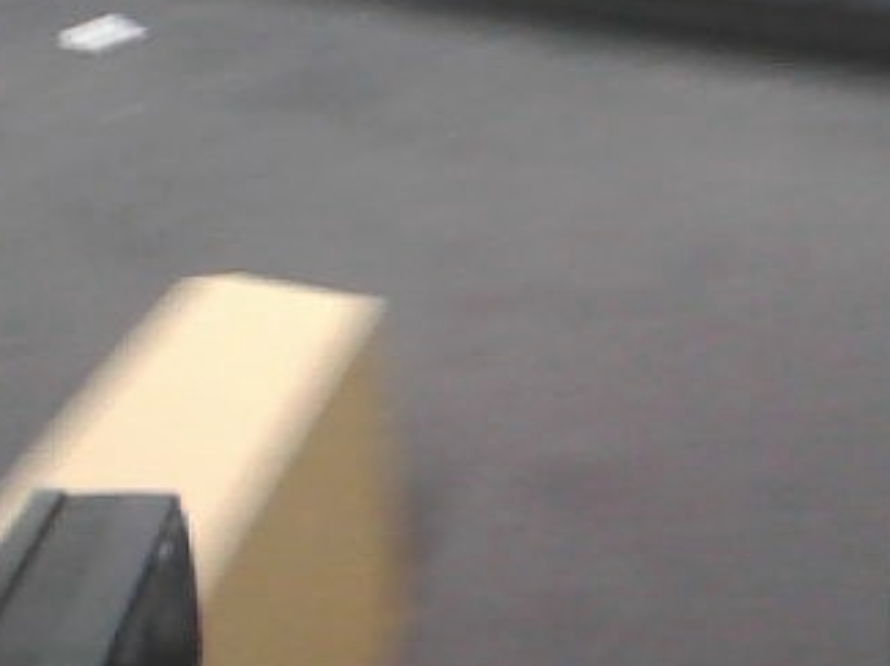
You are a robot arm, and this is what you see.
How far are you from the box seen at [245, 497]? Measure from the fingertips. (in cm) Leave out the unit.
25.3
